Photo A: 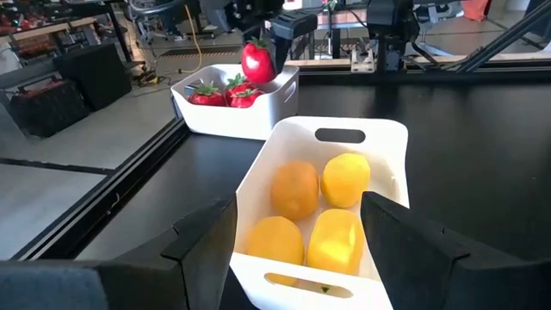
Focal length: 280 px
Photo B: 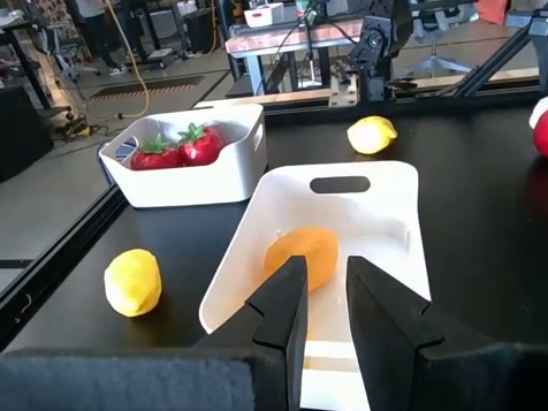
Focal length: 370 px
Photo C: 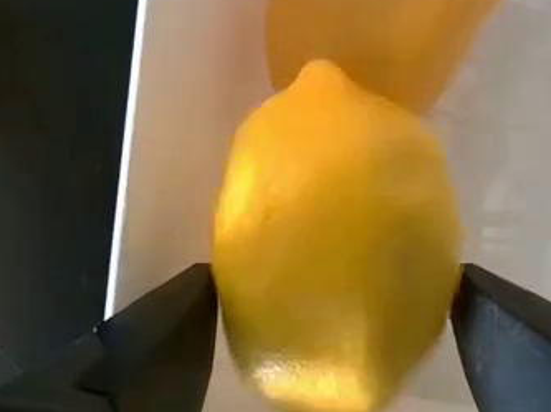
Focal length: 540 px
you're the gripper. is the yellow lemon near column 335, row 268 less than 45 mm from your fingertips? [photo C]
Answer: yes
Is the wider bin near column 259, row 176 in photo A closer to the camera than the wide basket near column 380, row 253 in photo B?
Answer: yes
